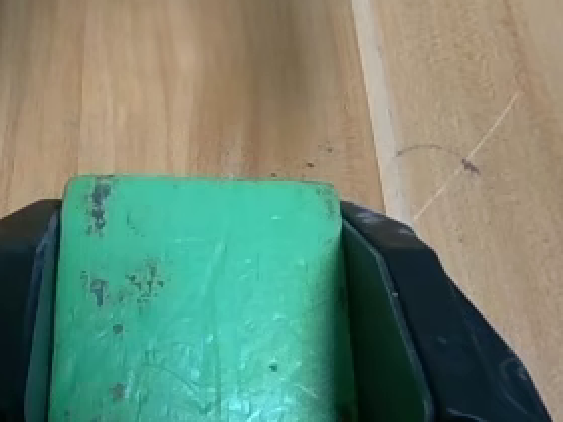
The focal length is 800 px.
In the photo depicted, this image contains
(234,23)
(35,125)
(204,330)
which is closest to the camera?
(204,330)

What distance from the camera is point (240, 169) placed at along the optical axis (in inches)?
8.29

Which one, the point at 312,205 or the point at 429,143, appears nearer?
the point at 312,205

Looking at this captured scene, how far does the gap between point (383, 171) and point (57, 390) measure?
0.138 metres

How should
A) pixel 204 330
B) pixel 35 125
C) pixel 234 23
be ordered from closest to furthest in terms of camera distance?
pixel 204 330 → pixel 35 125 → pixel 234 23

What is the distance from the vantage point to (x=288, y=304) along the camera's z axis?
106 mm

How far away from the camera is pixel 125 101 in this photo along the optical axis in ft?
0.704

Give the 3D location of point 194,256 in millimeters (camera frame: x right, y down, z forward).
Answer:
(-12, 6, 106)

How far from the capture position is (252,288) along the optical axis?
0.106 meters

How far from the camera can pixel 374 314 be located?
9.8 centimetres

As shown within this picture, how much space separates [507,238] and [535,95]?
0.050 metres

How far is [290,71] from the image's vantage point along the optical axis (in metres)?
0.229

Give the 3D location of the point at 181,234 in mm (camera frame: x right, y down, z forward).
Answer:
(-13, 3, 107)

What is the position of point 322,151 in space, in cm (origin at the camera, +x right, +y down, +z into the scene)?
(1.0, -1.6, 21.8)

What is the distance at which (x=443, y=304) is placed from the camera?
0.313ft

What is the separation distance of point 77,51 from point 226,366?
0.478 feet

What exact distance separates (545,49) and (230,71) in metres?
0.095

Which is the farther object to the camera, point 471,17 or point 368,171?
point 471,17

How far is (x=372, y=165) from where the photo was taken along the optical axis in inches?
8.60

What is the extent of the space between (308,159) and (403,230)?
106 mm

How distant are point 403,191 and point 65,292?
5.14 inches

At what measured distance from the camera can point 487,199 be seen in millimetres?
219

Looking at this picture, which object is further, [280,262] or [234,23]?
[234,23]
